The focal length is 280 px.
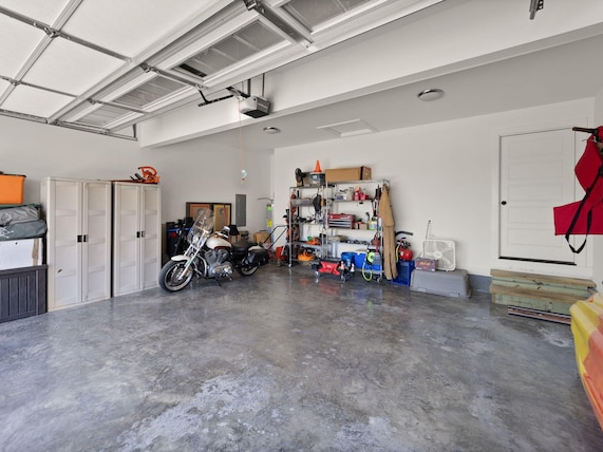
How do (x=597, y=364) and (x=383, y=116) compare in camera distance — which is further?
(x=383, y=116)

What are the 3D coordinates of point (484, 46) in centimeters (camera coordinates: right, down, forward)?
(146, -143, 230)

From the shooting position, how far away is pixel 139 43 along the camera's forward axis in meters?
2.16

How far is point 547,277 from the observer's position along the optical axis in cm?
388

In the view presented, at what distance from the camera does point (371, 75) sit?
2.78 meters

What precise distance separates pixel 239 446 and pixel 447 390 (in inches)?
60.7

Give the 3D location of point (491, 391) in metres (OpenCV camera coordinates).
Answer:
(1.41, 1.23, 2.13)

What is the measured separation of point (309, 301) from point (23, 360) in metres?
3.12

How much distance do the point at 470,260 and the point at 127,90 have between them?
17.7 feet

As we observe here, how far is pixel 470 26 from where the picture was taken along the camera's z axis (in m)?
2.34

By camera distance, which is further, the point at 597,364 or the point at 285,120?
the point at 285,120

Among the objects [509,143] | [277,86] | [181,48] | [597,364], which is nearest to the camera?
[597,364]

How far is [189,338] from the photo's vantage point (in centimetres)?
290

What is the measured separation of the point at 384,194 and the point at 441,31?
2.83 metres

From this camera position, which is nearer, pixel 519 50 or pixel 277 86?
pixel 519 50

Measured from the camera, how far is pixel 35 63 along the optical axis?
241cm

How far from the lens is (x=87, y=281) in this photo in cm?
396

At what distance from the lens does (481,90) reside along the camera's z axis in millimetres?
3531

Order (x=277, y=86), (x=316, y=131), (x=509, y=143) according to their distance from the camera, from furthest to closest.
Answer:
(x=316, y=131)
(x=509, y=143)
(x=277, y=86)

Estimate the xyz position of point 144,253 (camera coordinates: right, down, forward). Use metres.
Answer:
(-2.63, 0.47, 4.56)

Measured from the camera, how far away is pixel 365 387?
214 cm

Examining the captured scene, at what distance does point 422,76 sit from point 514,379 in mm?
2683

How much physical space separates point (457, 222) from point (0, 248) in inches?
255
